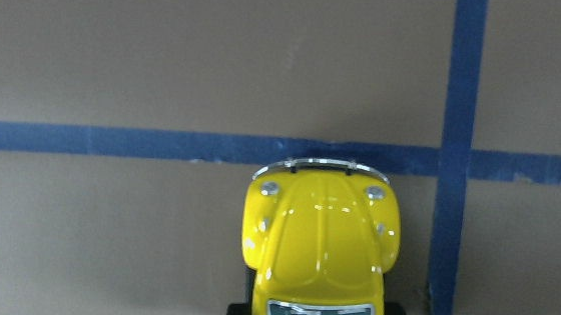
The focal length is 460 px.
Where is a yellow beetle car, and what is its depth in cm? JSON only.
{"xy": [320, 238], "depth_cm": 13.0}
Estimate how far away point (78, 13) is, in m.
0.15
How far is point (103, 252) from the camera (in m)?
0.16
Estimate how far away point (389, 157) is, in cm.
15.5
